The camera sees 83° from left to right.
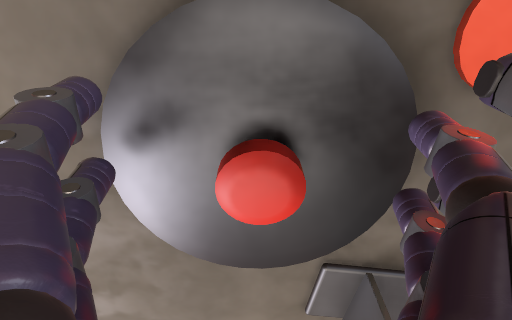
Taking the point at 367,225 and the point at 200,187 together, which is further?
the point at 367,225

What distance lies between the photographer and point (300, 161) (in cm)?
18.0

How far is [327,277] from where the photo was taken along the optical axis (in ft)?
0.83

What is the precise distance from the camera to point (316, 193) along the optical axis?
193mm

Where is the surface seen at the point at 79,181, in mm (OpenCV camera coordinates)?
(-84, 10, 139)

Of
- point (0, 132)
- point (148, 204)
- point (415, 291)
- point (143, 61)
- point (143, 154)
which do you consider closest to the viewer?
point (0, 132)

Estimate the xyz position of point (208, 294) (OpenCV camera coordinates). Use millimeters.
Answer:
(-45, 127, 276)

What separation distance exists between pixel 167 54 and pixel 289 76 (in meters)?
0.07

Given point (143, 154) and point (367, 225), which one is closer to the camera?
point (143, 154)

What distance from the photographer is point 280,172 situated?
0.508 ft

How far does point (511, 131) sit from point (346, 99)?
0.405 feet

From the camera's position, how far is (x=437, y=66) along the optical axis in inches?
6.74

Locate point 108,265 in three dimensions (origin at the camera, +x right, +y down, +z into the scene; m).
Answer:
(-0.129, 0.092, 0.255)

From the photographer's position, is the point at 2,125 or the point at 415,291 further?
the point at 415,291

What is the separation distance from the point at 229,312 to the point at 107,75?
242 mm

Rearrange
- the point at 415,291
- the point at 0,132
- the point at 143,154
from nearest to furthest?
1. the point at 0,132
2. the point at 415,291
3. the point at 143,154

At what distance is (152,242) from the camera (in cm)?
24.2

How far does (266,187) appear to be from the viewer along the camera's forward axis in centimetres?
15.9

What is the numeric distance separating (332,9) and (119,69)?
4.56 inches

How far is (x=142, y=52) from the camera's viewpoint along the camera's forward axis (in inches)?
6.03

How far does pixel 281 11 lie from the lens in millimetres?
143

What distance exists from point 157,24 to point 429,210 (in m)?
0.17

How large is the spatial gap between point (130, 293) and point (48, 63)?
21.0cm
